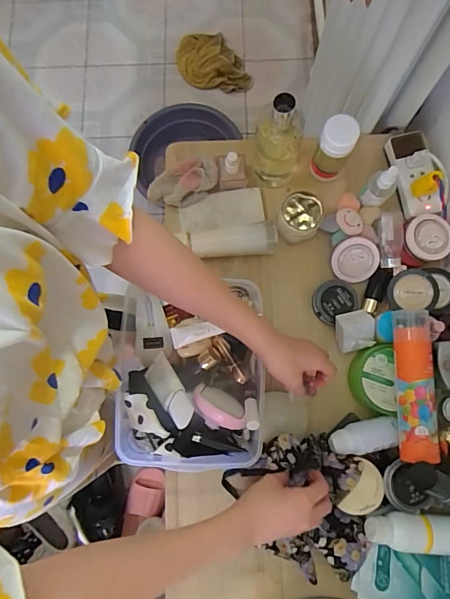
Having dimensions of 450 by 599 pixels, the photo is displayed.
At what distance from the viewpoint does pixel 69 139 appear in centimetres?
28.1

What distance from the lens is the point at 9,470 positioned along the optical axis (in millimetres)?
397

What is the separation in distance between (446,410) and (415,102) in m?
0.480

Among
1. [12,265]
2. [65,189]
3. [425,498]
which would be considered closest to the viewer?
[12,265]

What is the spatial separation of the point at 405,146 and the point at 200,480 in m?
0.622

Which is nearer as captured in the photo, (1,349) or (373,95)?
(1,349)

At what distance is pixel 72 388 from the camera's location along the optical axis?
41.5cm

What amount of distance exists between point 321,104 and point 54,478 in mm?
1018

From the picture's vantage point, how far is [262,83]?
62.01 inches

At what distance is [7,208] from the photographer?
0.254m

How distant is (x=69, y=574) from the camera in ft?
1.186

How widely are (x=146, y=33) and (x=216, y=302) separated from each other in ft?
5.396

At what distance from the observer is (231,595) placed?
0.586 meters

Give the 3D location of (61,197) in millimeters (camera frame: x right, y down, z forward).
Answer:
(-118, -73, 300)

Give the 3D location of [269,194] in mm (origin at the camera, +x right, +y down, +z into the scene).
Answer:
(75, -179, 709)

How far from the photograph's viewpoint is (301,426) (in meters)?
0.617

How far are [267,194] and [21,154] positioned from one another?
0.507m

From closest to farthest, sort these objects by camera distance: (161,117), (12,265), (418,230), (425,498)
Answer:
(12,265)
(425,498)
(418,230)
(161,117)

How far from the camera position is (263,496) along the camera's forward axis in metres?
0.466

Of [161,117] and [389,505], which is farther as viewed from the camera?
[161,117]

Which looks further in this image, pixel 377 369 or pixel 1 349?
pixel 377 369

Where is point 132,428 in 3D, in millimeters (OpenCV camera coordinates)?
(-129, 179, 578)

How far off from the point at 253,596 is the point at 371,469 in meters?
0.246
